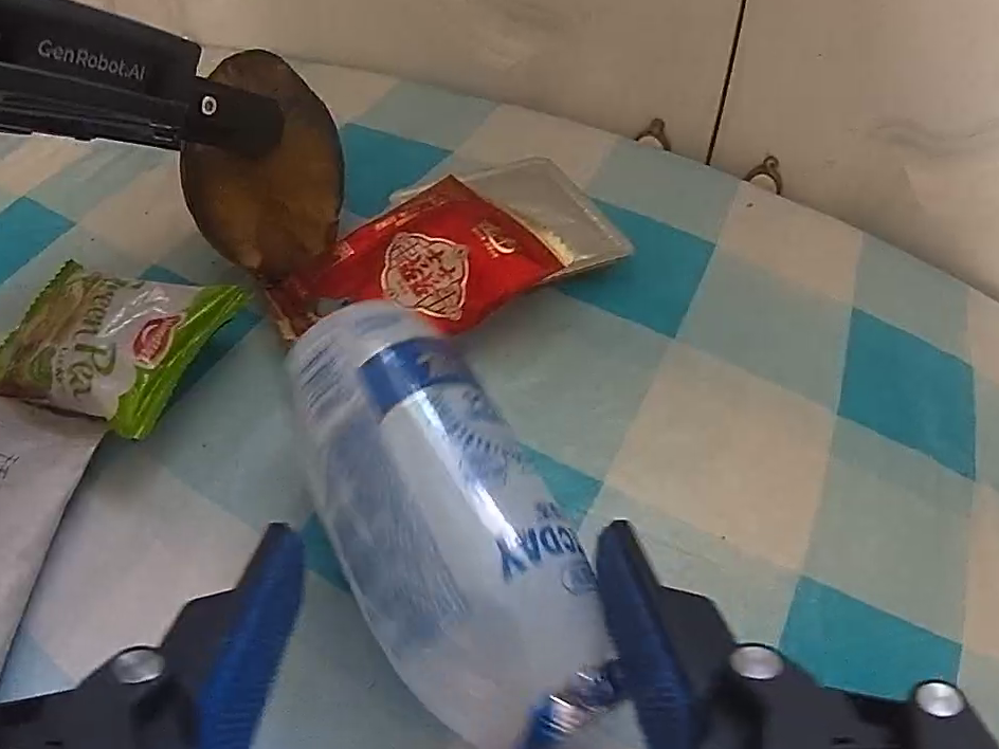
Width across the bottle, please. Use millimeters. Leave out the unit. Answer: 38
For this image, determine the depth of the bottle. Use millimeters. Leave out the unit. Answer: 96
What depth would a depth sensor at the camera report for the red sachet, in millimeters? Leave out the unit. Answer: 176
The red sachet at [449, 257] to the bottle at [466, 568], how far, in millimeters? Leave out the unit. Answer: 101
